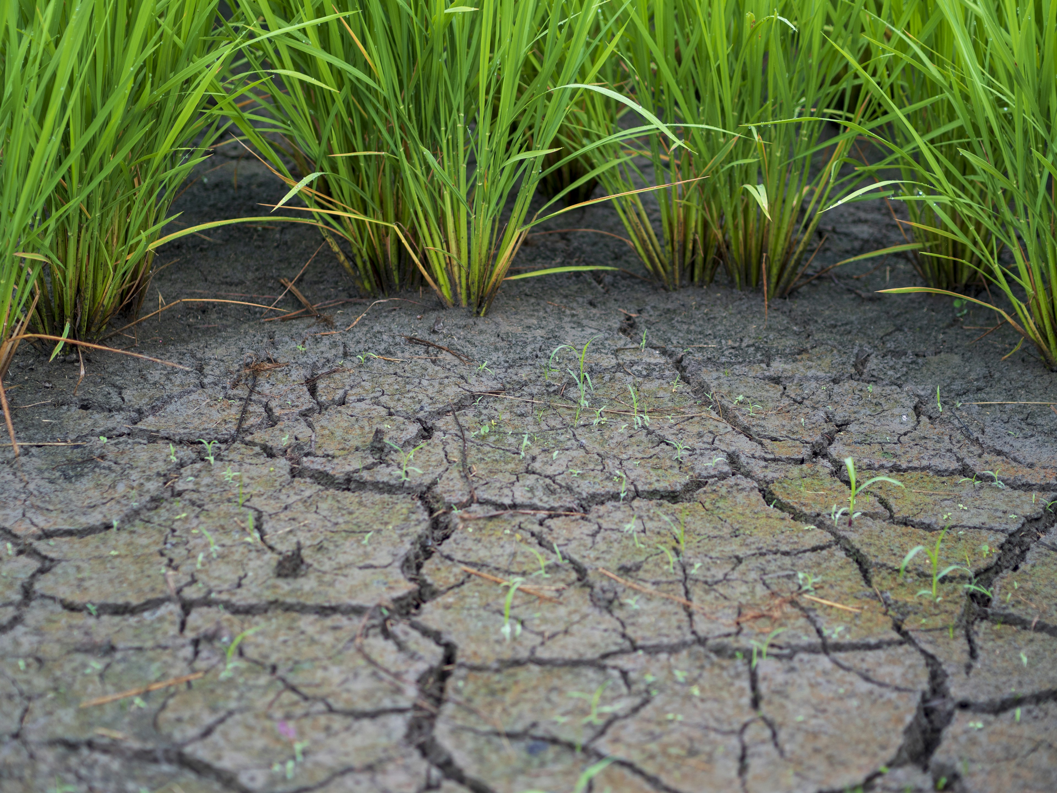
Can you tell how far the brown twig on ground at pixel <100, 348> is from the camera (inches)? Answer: 39.3
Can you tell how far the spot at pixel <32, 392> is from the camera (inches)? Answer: 39.0
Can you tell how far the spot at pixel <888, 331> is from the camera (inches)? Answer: 45.0
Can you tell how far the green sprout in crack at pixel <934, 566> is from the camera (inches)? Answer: 32.3
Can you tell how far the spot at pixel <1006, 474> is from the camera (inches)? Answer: 37.1
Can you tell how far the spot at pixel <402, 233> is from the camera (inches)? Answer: 44.1
